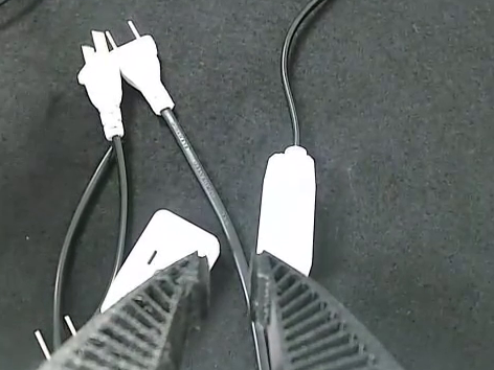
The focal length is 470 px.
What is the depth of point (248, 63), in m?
0.234
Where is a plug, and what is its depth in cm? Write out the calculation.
Pixel: (98, 76)
Edge pixels: (85, 87), (120, 83)
Size in pixels = sqrt((120 - 85)^2 + (87 - 83)^2) = 35 px
Actual size ≈ 1.7 cm
Depth = focal length * actual size / size in pixels = 470 * 1.7 / 35 = 22.8 cm
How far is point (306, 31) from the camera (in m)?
0.238
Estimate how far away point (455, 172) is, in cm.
21.0
